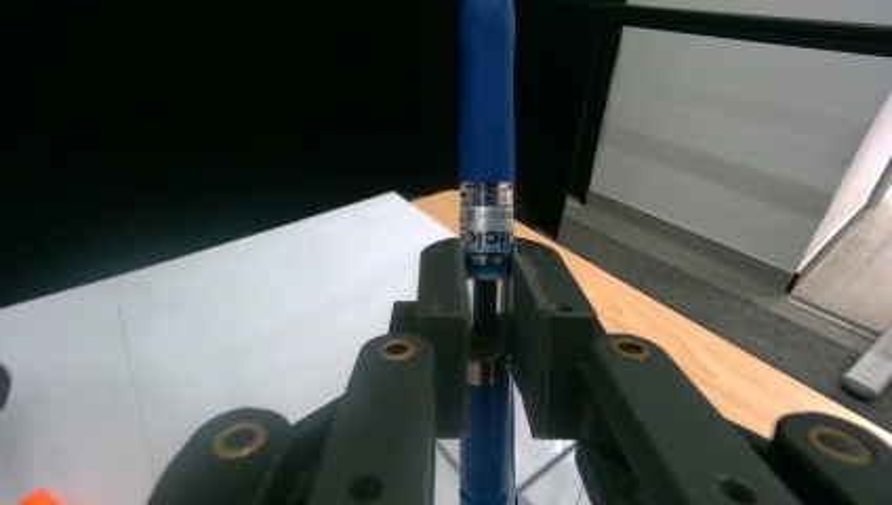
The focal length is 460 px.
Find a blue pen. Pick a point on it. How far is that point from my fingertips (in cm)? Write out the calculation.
Where the fingertips would meet: at (481, 278), depth ≈ 11.2 cm
Blue pen: at (484, 184), depth ≈ 9.6 cm
Ahead = object depth − fingertip depth = 9.6 − 11.2 = -1.6 cm
Right of the fingertips ≈ -0.1 cm
Down from the fingertips ≈ -2.1 cm
Straight-line distance = √(ahead² + right² + down²) = √((-1.6)² + (-0.1)² + (-2.1)²) = 2.6 cm
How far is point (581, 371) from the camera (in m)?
0.073
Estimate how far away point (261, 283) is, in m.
0.406
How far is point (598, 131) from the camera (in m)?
1.784
